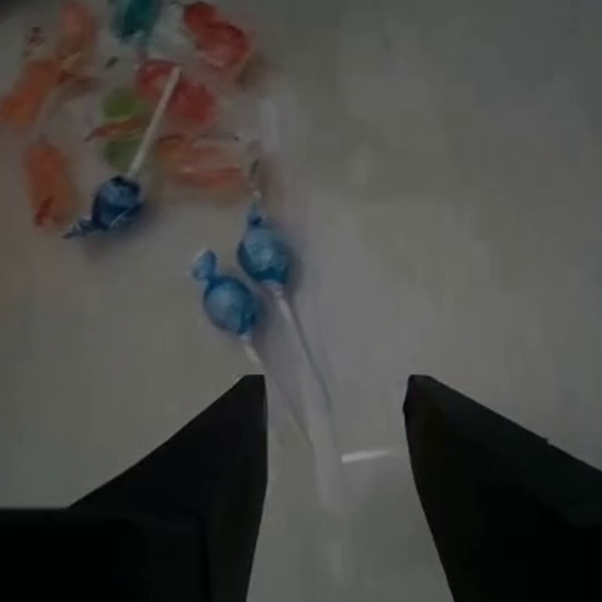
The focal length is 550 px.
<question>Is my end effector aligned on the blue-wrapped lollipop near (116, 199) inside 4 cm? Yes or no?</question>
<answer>No</answer>
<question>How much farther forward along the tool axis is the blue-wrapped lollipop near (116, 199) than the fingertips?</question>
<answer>0.156 m</answer>
